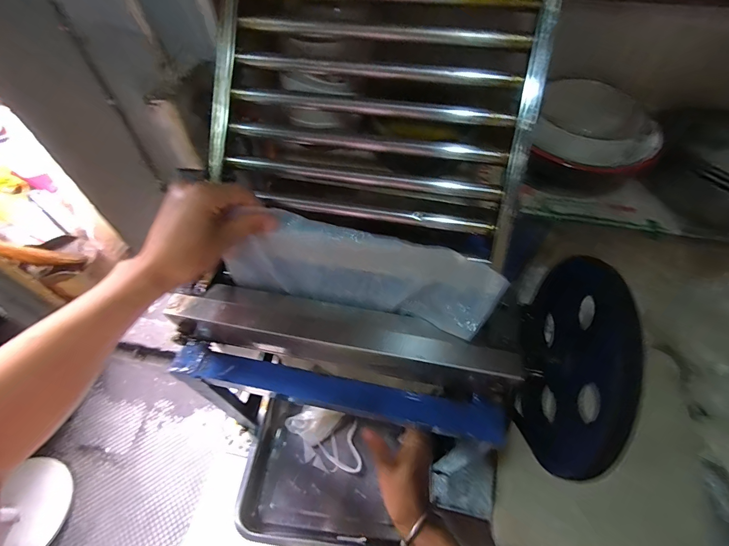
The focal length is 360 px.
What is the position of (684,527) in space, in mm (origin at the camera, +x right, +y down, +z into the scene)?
(511, 406, 569)

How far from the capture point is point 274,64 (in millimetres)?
356

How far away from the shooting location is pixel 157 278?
0.29 meters

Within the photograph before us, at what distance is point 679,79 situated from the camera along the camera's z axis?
54.2cm

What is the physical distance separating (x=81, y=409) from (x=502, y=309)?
1751mm

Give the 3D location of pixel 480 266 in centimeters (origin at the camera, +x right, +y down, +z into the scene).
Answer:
(10.9, -0.6, 33.7)

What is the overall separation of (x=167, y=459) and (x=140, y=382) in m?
0.36

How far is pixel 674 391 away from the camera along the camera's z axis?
2.182 feet

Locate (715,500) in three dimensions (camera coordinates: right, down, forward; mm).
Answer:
(538, 349, 547)

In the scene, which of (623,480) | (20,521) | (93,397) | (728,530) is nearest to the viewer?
(728,530)

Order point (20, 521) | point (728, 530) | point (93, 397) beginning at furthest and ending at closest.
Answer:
1. point (93, 397)
2. point (20, 521)
3. point (728, 530)

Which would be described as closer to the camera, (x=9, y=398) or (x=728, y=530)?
(x=9, y=398)

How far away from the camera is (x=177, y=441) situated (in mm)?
1360

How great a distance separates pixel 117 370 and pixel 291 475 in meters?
1.33

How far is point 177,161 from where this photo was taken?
0.41 metres

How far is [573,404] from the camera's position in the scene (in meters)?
0.33

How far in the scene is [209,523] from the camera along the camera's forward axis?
3.752 ft

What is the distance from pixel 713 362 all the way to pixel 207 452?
1481mm

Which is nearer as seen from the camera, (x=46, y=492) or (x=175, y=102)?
(x=175, y=102)

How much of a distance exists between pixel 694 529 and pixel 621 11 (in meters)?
0.79

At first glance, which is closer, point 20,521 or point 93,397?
point 20,521

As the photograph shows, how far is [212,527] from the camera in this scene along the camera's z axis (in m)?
1.14

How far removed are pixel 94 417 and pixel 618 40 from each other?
197.0 cm
